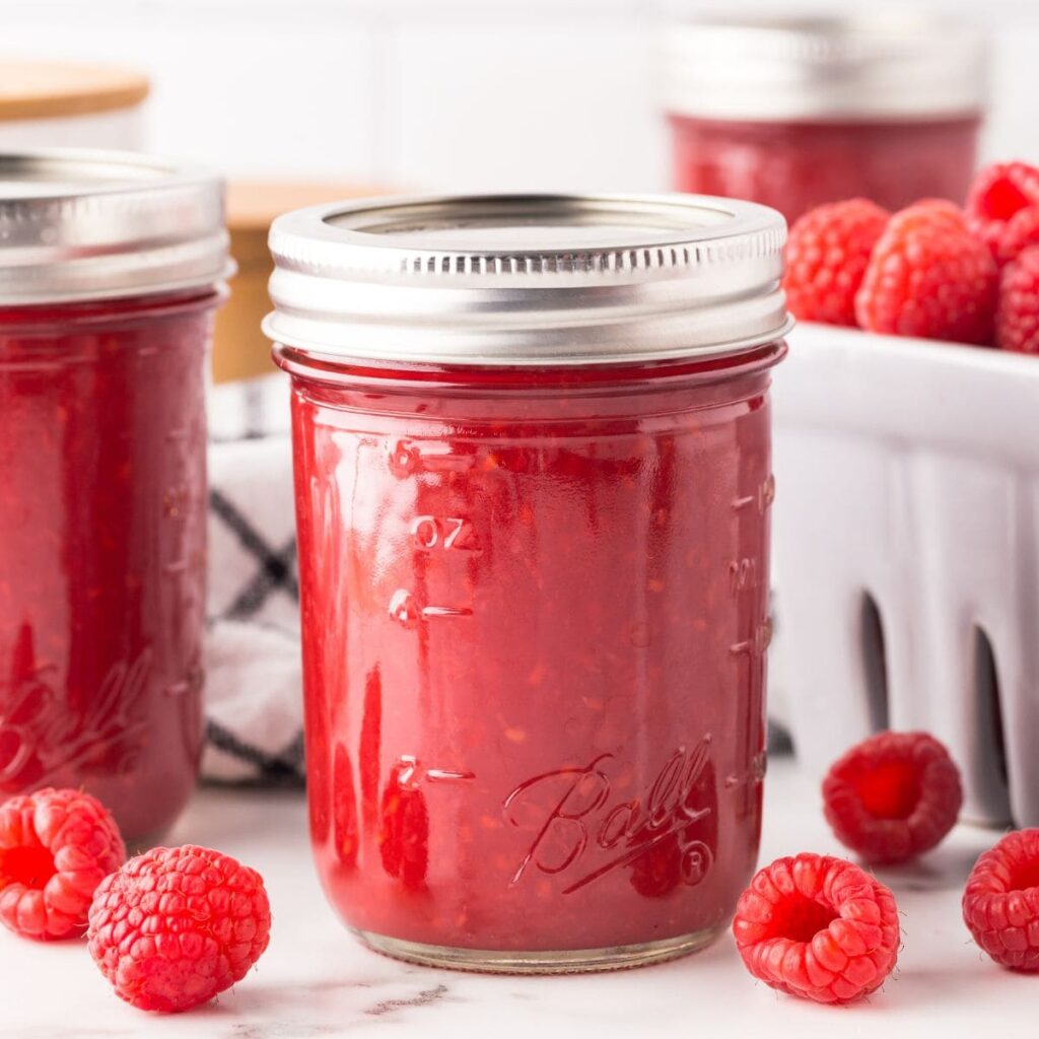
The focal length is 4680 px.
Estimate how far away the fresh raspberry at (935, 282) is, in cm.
66.4
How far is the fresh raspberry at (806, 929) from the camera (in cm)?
60.2
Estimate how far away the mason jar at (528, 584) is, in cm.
60.6
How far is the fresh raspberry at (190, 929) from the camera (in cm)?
60.2
